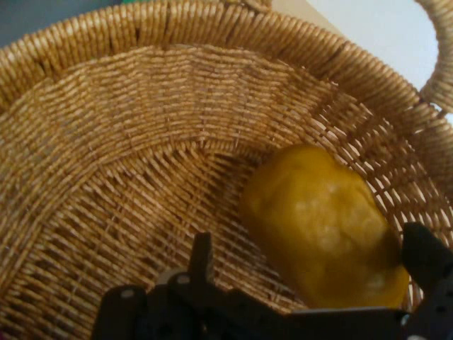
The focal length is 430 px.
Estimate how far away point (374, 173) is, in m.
0.228
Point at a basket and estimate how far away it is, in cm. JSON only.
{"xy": [119, 142], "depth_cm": 22.1}
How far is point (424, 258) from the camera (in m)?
0.156
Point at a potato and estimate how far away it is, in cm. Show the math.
Pixel: (321, 227)
Opposite edges: (277, 271), (375, 202)
Size in the image = sqrt((375 - 277)^2 + (271 - 202)^2) = 120 px
True size: about 5.4 cm
Distance from the camera = focal length * true size / size in the image = 430 * 5.4 / 120 = 19.4 cm
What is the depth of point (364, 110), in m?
0.209
